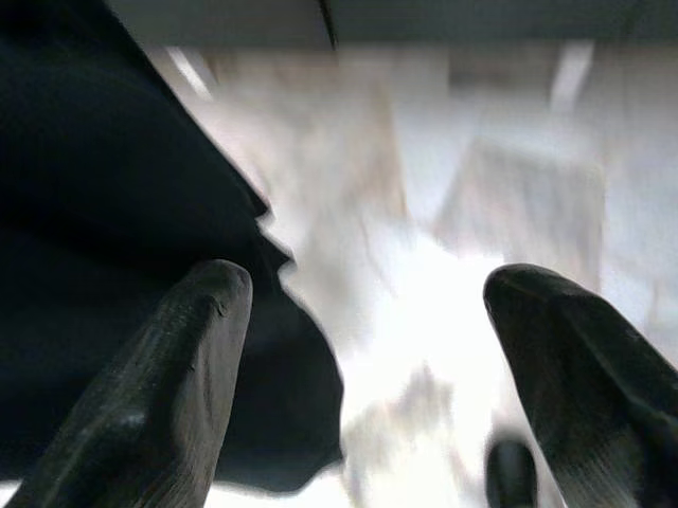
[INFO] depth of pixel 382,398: 69 centimetres.
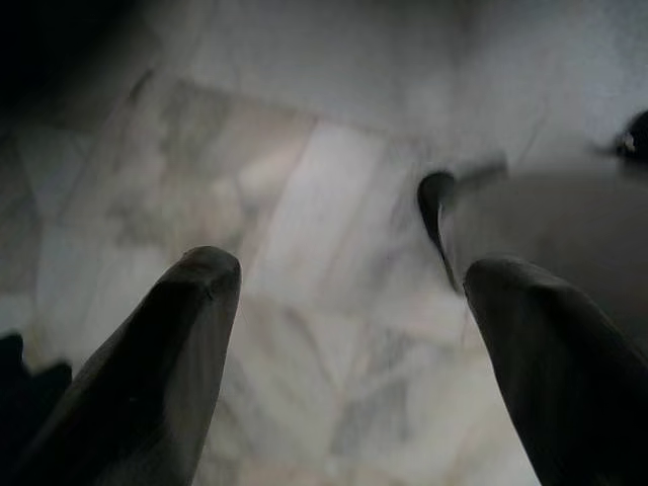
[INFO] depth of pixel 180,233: 69 centimetres.
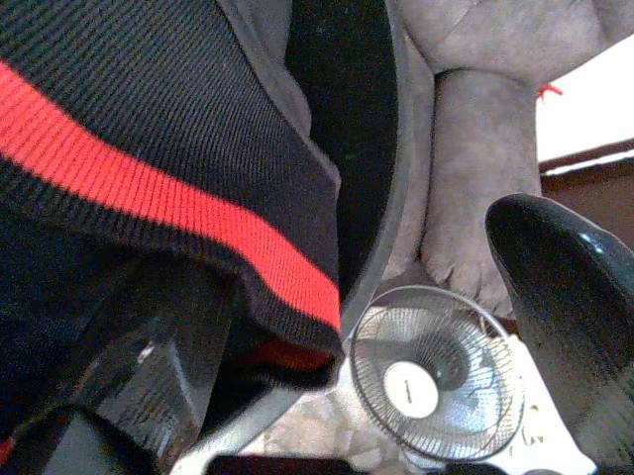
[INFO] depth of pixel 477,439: 75 centimetres.
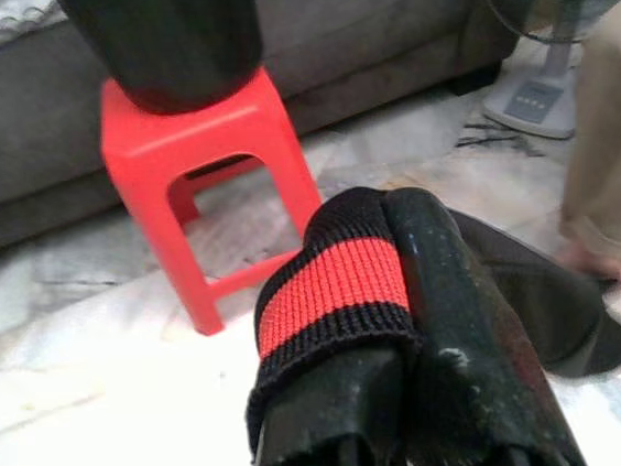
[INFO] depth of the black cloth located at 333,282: 6 centimetres.
